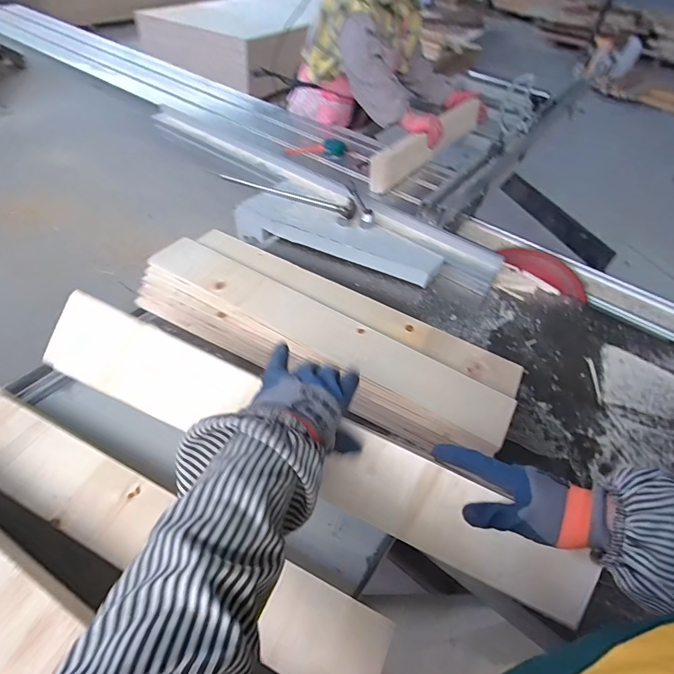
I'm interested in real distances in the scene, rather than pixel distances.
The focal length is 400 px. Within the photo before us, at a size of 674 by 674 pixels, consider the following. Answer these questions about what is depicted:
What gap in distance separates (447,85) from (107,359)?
62.58 inches

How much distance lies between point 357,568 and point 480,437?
239mm

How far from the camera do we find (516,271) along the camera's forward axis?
920 millimetres

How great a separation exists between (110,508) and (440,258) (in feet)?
2.47

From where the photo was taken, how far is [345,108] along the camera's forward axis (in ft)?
4.69

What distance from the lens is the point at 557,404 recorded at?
2.315ft

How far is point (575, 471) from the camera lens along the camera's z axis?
623mm

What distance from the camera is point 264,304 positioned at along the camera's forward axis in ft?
2.25

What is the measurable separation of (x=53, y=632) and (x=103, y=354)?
27.4cm

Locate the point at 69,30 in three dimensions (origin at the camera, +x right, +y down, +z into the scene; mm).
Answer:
(-1239, -1418, 1843)

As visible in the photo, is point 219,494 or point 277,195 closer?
point 219,494

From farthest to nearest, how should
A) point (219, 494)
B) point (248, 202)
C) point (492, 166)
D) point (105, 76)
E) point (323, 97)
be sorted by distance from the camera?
point (105, 76)
point (323, 97)
point (492, 166)
point (248, 202)
point (219, 494)

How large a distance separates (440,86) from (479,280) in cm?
107.1

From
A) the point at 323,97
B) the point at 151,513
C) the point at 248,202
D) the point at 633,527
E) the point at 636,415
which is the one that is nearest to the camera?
the point at 633,527

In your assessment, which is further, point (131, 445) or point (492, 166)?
point (492, 166)

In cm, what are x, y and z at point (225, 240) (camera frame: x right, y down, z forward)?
(-23.1, -20.1, 82.9)

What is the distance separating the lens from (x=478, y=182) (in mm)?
1139

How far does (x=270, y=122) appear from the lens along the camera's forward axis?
141.9 cm

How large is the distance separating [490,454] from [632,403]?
0.36 metres

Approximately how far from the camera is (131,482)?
1.687 feet

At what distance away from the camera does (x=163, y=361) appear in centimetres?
47.3

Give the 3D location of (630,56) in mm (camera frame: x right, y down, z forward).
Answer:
(1401, -1340, 1904)
